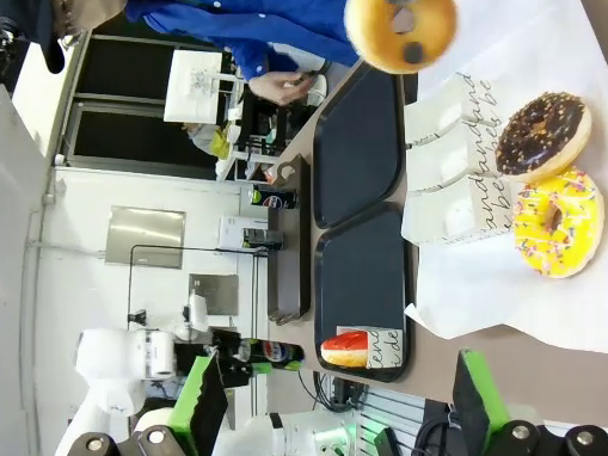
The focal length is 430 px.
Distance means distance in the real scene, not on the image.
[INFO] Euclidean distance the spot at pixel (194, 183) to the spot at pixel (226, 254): 84 centimetres
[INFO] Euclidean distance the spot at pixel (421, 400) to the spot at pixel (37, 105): 427 centimetres
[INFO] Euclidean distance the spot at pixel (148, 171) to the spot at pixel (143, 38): 155 centimetres
